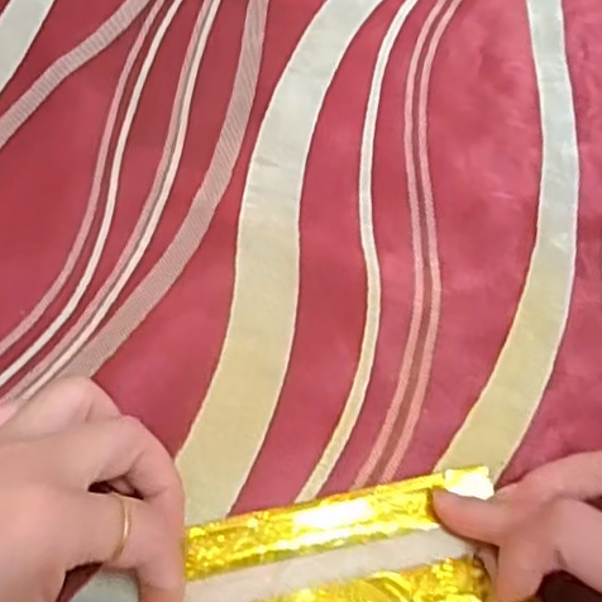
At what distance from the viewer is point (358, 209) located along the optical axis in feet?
1.131

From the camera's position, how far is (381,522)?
0.961 ft

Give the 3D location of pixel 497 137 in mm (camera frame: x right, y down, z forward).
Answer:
(97, -82, 369)

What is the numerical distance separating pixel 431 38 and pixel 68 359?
24.9 cm

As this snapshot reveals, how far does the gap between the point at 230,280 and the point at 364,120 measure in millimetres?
110

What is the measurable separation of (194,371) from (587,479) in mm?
146

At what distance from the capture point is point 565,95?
383 mm

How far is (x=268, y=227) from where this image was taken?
33.3 centimetres

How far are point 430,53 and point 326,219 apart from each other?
121 millimetres

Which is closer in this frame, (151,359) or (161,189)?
(151,359)

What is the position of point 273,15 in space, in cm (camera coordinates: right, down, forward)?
(-1.4, -15.6, 38.9)

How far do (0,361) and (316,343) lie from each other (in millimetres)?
127

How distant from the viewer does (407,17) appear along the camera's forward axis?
1.304 feet

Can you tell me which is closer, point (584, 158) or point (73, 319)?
point (73, 319)

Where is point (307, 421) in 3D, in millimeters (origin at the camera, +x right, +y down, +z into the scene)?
(2, 44, 306)

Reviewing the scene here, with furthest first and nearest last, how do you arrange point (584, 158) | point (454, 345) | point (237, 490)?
point (584, 158)
point (454, 345)
point (237, 490)

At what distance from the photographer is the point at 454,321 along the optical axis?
32.8cm

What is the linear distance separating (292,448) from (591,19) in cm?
29.2

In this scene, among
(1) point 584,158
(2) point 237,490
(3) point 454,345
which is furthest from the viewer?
(1) point 584,158

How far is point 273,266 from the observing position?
1.074 ft

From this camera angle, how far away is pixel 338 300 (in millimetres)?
324

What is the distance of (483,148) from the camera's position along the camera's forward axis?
36.5 cm

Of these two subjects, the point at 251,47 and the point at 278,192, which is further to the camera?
the point at 251,47
